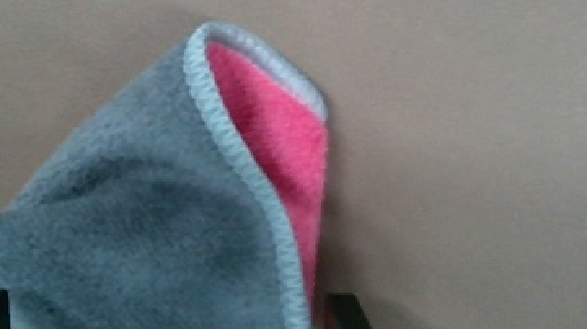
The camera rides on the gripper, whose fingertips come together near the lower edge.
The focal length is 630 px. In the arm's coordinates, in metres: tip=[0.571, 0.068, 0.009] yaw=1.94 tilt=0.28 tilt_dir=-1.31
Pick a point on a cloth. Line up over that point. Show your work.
Cloth: pixel (147, 279)
Going straight down, the gripper lands at: (172, 313)
Error right in the picture ≈ -0.004 m
Error up in the picture ≈ 0.012 m
Picture right, in the arm's axes = (cos(yaw), sin(yaw)) = (cos(1.94), sin(1.94)) = (-0.361, 0.933)
Picture up, in the arm's axes = (-sin(yaw), cos(yaw)) = (-0.933, -0.361)
Move = error right × picture right + error up × picture up = -0.004 × (-0.361, 0.933) + 0.012 × (-0.933, -0.361) = (-0.010, -0.008) m
Target = tip + move = (0.571, 0.068) + (-0.010, -0.008) = (0.561, 0.060) m
Length of the move = √((-0.010)² + (-0.008)²) = 0.013 m
Lined up before the move (within 0.02 m)? 0.013 < 0.02, so yes
